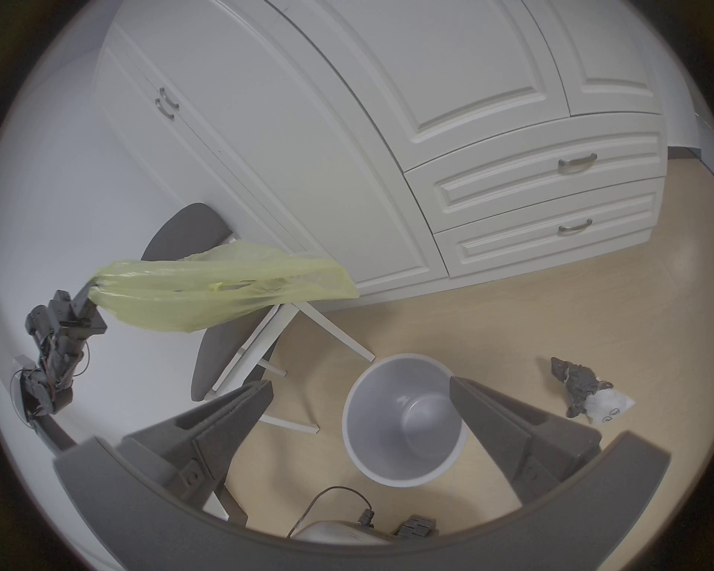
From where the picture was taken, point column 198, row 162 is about 16.9 in away.
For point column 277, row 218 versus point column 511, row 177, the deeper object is point column 277, row 218.
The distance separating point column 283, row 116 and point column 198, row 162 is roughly 13.9 in.
